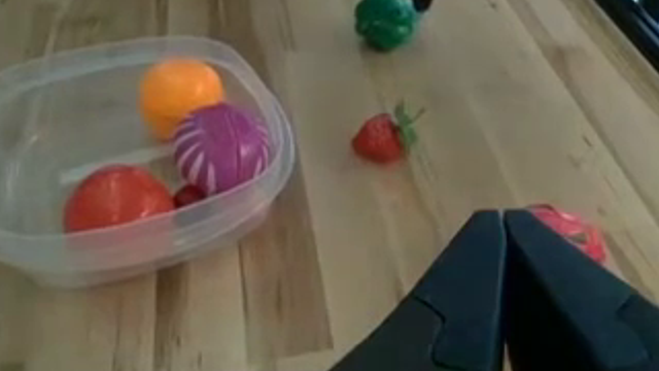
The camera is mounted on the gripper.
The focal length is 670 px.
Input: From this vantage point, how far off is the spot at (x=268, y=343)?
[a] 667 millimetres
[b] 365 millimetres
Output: [b] 365 millimetres
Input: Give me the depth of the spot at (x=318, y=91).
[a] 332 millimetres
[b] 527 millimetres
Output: [b] 527 millimetres
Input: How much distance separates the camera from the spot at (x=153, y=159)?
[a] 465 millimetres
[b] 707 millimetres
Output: [a] 465 millimetres
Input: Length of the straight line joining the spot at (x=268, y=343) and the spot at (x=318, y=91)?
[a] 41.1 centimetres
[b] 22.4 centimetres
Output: [b] 22.4 centimetres
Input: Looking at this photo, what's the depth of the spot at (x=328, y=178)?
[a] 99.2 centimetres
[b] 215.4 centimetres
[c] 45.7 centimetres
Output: [c] 45.7 centimetres
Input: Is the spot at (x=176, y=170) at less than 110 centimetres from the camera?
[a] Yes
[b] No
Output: [a] Yes
